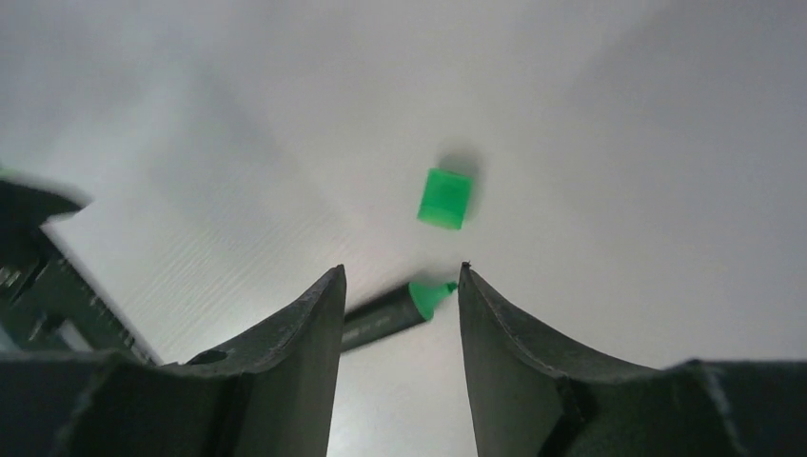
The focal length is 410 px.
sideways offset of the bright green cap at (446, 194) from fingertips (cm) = right: 2.4
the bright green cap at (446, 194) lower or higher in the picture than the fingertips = higher
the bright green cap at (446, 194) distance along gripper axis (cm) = 7.8
